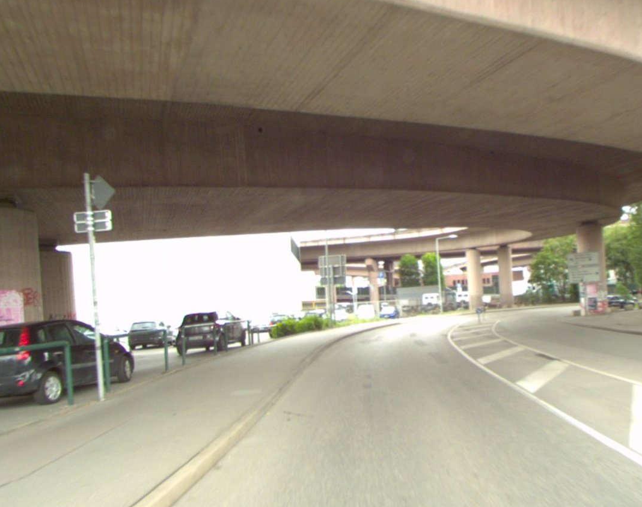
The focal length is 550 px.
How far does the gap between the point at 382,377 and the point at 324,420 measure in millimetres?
4536

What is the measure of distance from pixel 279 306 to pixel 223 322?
55.3 meters

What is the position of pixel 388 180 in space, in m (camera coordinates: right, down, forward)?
(2.65, -2.68, 20.65)

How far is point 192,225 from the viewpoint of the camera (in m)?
22.6

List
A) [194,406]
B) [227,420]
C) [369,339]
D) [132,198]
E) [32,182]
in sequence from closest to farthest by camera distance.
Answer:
[227,420]
[194,406]
[32,182]
[132,198]
[369,339]

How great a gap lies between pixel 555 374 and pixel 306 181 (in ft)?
35.7

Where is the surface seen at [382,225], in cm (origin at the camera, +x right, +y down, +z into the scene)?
(329, -137, 2771)

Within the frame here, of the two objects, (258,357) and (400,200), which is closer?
(258,357)

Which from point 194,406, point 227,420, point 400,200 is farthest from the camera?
point 400,200

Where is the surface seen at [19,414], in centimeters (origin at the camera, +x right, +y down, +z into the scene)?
(-505, 279, 981)

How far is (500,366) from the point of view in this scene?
1290 cm

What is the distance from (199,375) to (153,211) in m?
8.24

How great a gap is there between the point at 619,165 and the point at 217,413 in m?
30.2

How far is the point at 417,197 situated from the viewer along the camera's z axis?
2194 cm

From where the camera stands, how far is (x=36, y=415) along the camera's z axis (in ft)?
31.1

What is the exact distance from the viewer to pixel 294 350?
18768mm

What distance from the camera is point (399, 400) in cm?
891

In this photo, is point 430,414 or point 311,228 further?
point 311,228

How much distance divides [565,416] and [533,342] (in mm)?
13298

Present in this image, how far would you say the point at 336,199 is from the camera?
20.7 m

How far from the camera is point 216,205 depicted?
19674 mm

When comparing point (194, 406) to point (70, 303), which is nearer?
point (194, 406)

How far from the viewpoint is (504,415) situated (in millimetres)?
7344
